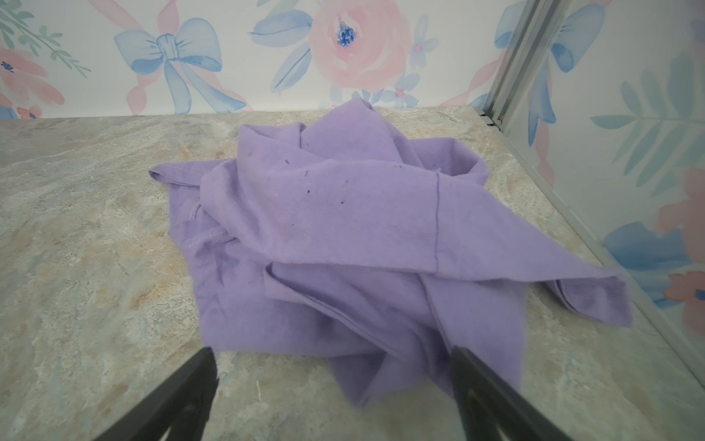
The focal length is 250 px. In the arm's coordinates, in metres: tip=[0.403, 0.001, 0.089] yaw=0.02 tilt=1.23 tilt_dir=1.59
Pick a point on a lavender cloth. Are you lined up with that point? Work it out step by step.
Lavender cloth: at (358, 258)
Spot straight below the gripper: (332, 402)
Error right in the picture ~ 0.015 m
Error up in the picture ~ 0.051 m
Picture right, in the arm's axes = (cos(yaw), sin(yaw)) = (cos(0.02), sin(0.02)) = (1.000, 0.020)
Picture up, in the arm's axes = (-sin(yaw), cos(yaw)) = (-0.020, 1.000)
Move = error right * picture right + error up * picture up = 0.015 * (1.000, 0.020) + 0.051 * (-0.020, 1.000) = (0.014, 0.051) m
New position = tip + move = (0.403, 0.001) + (0.014, 0.051) = (0.417, 0.052) m
Length of the move = sqrt(0.014**2 + 0.051**2) = 0.053 m
Lined up (within 0.02 m)? 0.053 >= 0.02, so no
